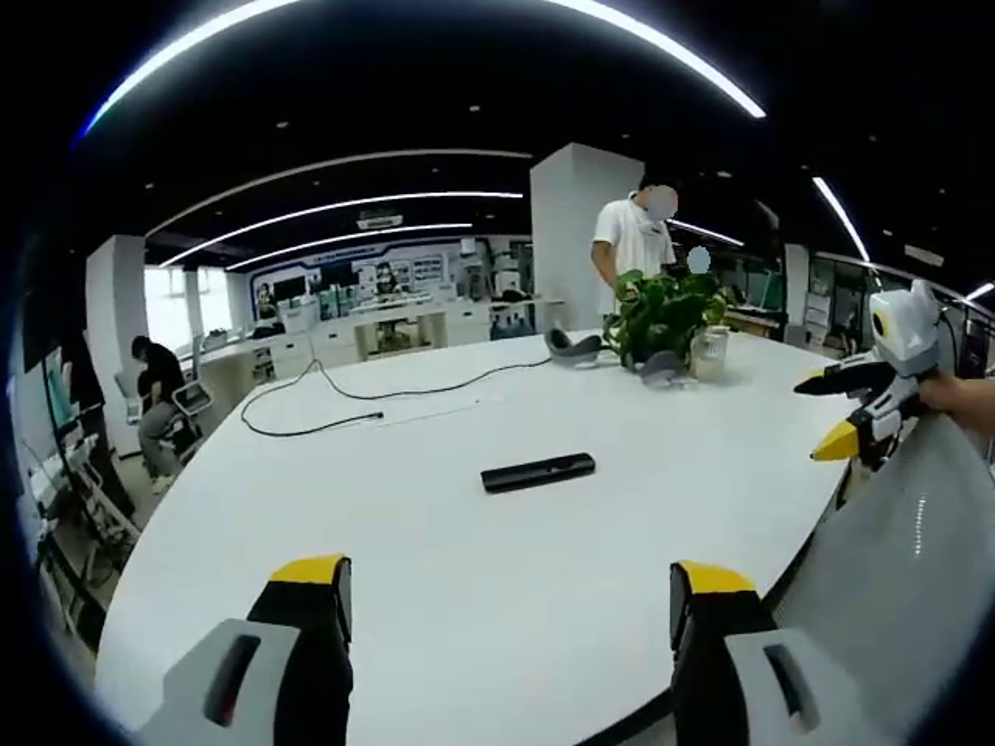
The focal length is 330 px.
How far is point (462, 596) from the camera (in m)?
0.255
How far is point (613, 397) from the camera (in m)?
0.674
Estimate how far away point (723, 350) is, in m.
0.716
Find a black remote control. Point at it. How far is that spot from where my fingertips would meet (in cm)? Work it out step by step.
Where the fingertips would meet: at (507, 527), depth ≈ 12.4 cm
Black remote control: at (538, 471), depth ≈ 42.3 cm
Ahead = object depth - fingertip depth = 42.3 - 12.4 = 29.9 cm
Right of the fingertips ≈ 3.5 cm
Down from the fingertips ≈ 4.2 cm
Straight-line distance = sqrt(ahead^2 + right^2 + down^2) = sqrt(29.9^2 + 3.5^2 + 4.2^2) = 30.4 cm
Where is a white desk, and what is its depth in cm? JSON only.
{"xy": [467, 591], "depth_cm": 26.1}
